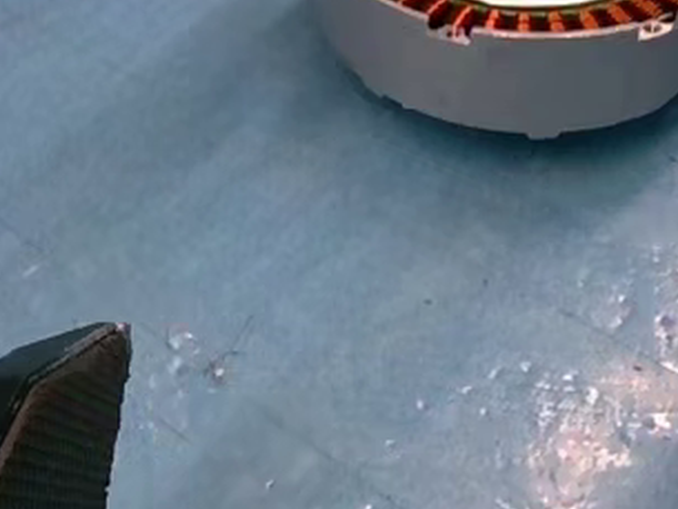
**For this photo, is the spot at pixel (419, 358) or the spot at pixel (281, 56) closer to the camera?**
spot at pixel (419, 358)

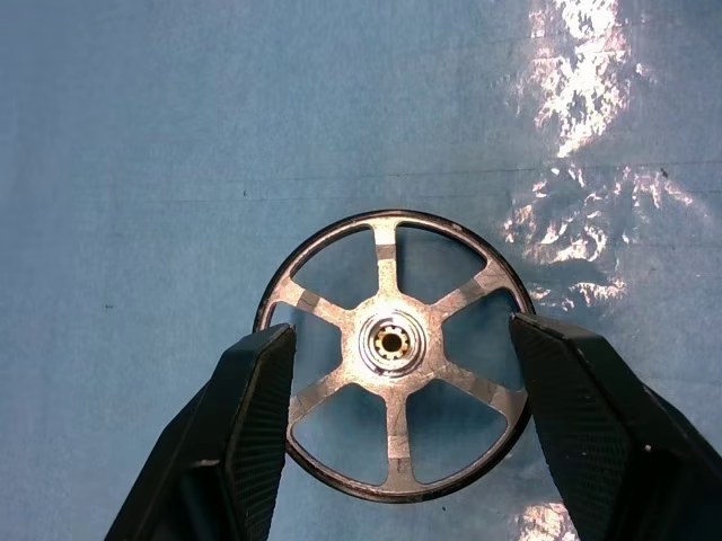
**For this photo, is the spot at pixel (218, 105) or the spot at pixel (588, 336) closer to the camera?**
spot at pixel (588, 336)

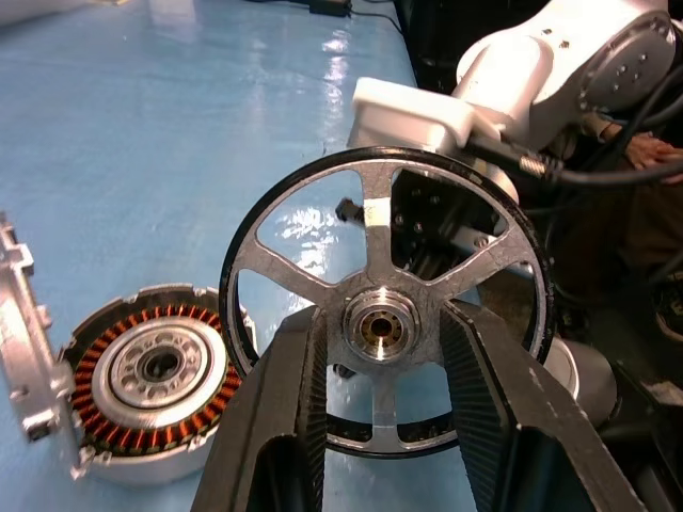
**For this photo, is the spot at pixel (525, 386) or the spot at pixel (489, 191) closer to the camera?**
spot at pixel (525, 386)

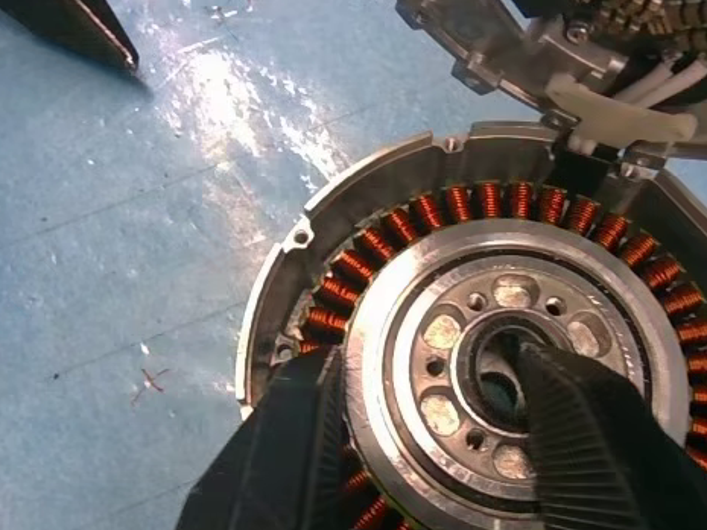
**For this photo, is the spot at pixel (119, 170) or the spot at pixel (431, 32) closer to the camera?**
spot at pixel (431, 32)

